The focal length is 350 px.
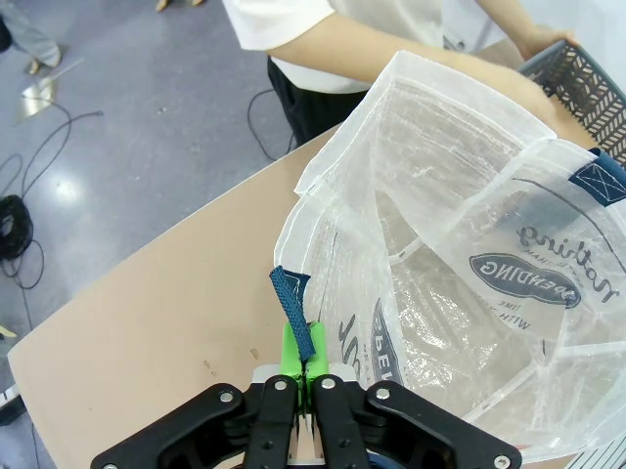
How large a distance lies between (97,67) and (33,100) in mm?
559

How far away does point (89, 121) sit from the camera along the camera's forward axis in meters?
1.644

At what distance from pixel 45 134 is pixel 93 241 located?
899 mm

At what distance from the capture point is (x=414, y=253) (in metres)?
0.371

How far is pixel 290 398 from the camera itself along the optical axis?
3.76 inches

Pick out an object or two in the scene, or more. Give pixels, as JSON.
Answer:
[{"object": "bare forearm", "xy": [391, 50]}, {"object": "navy strap handle", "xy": [294, 304]}]

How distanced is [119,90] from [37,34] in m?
1.010

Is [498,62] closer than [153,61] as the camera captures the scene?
Yes

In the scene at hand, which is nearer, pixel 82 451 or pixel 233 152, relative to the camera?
pixel 82 451

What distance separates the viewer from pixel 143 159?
5.041 feet

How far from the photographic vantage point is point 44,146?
163.9 centimetres

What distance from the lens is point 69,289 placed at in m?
1.398

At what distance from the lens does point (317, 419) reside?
8.8 cm

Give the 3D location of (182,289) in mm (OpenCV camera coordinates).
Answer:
(-149, 58, 409)

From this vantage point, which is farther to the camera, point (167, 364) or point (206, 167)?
point (206, 167)

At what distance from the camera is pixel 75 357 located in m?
0.396

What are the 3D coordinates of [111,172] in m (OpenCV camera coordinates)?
(-0.953, -0.341, 1.537)

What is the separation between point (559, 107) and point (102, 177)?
1.790 meters
